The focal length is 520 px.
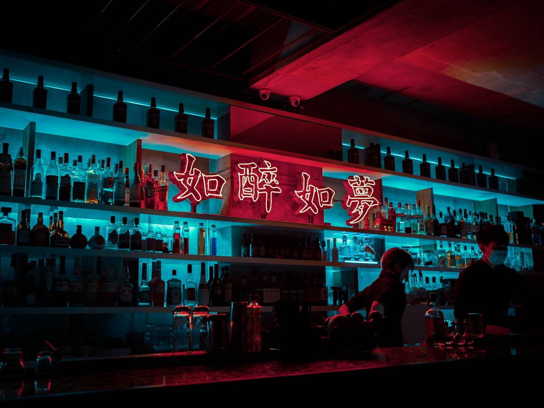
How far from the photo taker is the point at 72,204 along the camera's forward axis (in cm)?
315

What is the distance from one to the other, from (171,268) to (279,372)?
2341mm

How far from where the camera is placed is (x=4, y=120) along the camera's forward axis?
3.21 metres

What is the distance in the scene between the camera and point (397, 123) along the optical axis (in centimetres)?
550

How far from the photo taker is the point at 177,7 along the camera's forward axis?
3062 millimetres

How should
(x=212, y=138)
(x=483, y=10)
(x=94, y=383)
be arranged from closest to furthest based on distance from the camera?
(x=94, y=383) < (x=483, y=10) < (x=212, y=138)

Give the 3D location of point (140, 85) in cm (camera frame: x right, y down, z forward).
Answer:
(-90, -81, 355)

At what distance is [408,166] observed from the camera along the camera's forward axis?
16.7ft

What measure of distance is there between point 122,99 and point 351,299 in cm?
211

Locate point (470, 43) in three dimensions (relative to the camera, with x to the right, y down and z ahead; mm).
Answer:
(1629, -1320, 4266)

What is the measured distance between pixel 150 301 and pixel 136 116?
4.56ft

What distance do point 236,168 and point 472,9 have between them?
1.94m

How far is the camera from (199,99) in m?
3.84

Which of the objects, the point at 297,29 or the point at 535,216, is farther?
the point at 535,216

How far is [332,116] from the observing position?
497cm

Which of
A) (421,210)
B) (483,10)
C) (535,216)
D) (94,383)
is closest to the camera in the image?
(94,383)

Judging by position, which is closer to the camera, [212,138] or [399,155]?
[212,138]

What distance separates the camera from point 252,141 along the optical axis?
414cm

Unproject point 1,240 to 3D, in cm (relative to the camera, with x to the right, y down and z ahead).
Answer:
(-158, 21, 304)

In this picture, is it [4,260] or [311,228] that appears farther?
[311,228]

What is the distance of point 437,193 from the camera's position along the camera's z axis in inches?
221

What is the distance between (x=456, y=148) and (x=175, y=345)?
4.56 metres

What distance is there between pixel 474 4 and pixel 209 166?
2.23 metres
